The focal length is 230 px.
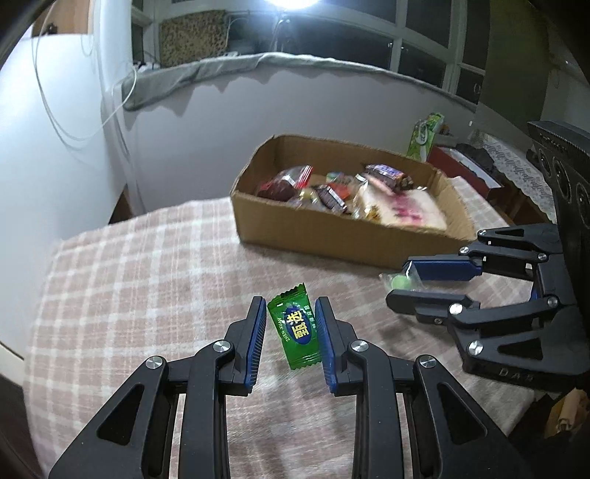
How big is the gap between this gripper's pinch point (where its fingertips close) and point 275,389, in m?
0.07

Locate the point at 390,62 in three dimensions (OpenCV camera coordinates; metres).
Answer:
(0.740, -1.357, 1.156)

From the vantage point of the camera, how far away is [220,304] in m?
0.19

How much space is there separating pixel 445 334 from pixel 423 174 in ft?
0.78

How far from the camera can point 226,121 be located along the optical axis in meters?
0.58

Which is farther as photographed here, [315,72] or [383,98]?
[383,98]

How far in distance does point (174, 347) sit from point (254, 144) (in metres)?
0.65

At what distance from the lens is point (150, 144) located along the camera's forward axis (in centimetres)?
53.9

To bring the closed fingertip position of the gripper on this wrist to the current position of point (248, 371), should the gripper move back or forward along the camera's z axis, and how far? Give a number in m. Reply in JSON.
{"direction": "back", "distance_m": 0.059}

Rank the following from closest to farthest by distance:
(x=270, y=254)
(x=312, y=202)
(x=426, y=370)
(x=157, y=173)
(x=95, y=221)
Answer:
(x=426, y=370), (x=270, y=254), (x=312, y=202), (x=95, y=221), (x=157, y=173)

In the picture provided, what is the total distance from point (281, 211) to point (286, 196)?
0.06 meters

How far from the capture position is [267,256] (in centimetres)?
23.5

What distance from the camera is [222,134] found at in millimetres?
606

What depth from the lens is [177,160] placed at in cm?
61.1

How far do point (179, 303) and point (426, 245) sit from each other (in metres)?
0.24

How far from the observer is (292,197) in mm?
251

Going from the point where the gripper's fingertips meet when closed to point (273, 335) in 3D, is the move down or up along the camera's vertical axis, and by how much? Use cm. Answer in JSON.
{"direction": "down", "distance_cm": 3.9}

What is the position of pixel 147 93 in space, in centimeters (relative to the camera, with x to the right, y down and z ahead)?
(-39.3, -41.6, 42.4)

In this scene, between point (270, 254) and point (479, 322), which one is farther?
point (270, 254)

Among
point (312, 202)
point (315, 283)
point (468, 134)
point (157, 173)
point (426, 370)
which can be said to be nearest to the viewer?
point (426, 370)

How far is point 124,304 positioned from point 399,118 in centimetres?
98.9

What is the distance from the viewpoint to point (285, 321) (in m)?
0.12

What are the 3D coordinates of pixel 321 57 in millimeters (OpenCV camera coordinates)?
(192, -1187, 1060)

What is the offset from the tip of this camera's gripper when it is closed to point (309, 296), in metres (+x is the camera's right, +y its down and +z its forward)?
(0.018, 0.012, 0.073)

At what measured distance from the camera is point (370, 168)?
0.28m

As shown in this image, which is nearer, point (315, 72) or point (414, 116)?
point (315, 72)

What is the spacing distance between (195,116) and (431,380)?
714 millimetres
